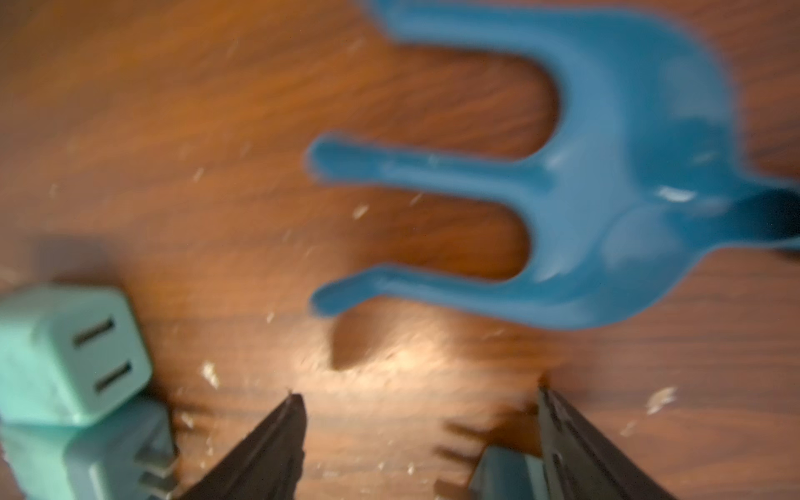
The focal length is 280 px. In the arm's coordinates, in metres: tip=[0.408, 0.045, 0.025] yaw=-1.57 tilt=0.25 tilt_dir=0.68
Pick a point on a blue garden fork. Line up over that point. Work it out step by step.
Blue garden fork: pixel (637, 191)
Going straight down, the gripper lands at: (414, 390)
Error right in the picture ≈ 0.056 m
Error up in the picture ≈ 0.069 m
Picture right, in the arm's axes = (cos(yaw), sin(yaw)) = (cos(-1.57), sin(-1.57)) = (0.001, -1.000)
Picture up, in the arm's axes = (-sin(yaw), cos(yaw)) = (1.000, 0.001)
Move = error right · picture right + error up · picture up = 0.056 · (0.001, -1.000) + 0.069 · (1.000, 0.001) = (0.069, -0.056) m
Goal = tip + move = (0.408, 0.045) + (0.069, -0.056) = (0.477, -0.011) m
Distance to move = √(0.069² + (-0.056)²) = 0.089 m
Lined up to begin with (within 0.02 m)? 0.089 ≥ 0.02, so no
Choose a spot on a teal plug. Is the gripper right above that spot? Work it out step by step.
Teal plug: pixel (76, 365)
Going straight down, the gripper lands at: (414, 390)
Error right in the picture ≈ -0.114 m
Error up in the picture ≈ 0.013 m
Picture right, in the arm's axes = (cos(yaw), sin(yaw)) = (cos(-1.57), sin(-1.57)) = (0.001, -1.000)
Picture up, in the arm's axes = (-sin(yaw), cos(yaw)) = (1.000, 0.001)
Move = error right · picture right + error up · picture up = -0.114 · (0.001, -1.000) + 0.013 · (1.000, 0.001) = (0.013, 0.114) m
Goal = tip + move = (0.408, 0.045) + (0.013, 0.114) = (0.421, 0.159) m
Distance to move = √(0.013² + 0.114²) = 0.115 m
Lined up (within 0.02 m)? 0.115 ≥ 0.02, so no
